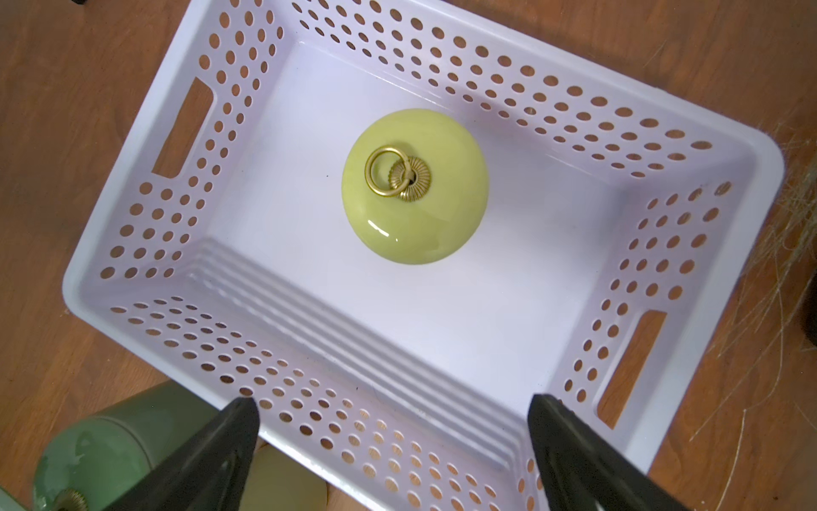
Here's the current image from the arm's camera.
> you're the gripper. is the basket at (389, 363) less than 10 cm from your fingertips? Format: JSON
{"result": false}
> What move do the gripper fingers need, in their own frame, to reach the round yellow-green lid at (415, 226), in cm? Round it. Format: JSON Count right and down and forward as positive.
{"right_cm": 1, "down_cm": -3, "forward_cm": 8}
